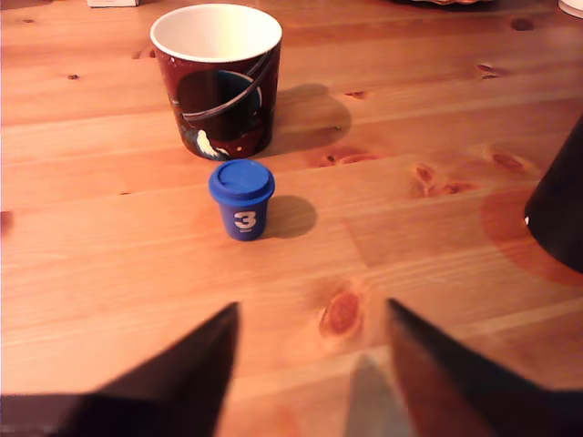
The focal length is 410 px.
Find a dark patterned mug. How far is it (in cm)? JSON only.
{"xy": [217, 50], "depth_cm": 30.8}
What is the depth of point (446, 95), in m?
0.376
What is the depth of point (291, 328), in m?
0.213
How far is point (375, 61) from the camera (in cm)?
41.5
